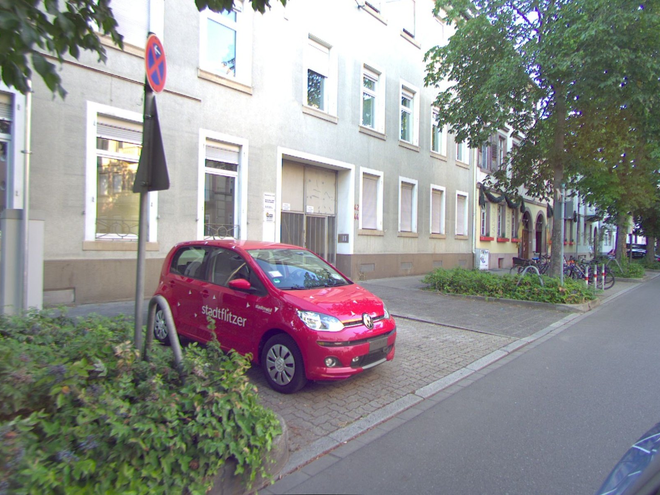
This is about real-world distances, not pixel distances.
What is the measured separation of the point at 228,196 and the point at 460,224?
41.0ft

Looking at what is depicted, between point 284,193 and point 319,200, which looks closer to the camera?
point 284,193

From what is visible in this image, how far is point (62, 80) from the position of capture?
1904mm

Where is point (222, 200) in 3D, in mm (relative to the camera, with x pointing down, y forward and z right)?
(-1390, 12509, -3305)

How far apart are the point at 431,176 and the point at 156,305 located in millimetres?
14238

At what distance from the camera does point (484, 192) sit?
855 inches

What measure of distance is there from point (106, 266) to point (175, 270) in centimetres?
335

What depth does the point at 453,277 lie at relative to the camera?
1208 centimetres

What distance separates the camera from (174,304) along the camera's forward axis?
5.44 m

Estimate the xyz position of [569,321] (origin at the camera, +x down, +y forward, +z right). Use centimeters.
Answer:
(144, 841, 481)

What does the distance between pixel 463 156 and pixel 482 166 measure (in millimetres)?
1811

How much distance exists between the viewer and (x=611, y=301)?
11728 millimetres

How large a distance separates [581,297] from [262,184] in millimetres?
8472

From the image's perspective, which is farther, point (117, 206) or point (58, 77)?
point (117, 206)

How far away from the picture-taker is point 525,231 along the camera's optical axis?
92.2 feet

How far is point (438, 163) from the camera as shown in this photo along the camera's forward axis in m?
18.3

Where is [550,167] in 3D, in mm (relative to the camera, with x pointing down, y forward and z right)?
(-2687, 14541, 7683)

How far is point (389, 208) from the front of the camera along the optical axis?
15509 mm

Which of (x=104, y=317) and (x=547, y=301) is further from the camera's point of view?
(x=547, y=301)

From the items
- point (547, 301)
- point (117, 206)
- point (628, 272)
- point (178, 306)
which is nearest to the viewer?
point (178, 306)

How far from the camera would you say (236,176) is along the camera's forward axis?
34.7ft

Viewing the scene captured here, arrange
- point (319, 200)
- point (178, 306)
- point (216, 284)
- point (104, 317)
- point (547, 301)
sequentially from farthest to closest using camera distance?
point (319, 200) → point (547, 301) → point (104, 317) → point (178, 306) → point (216, 284)

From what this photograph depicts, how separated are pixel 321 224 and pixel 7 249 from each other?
35.0ft
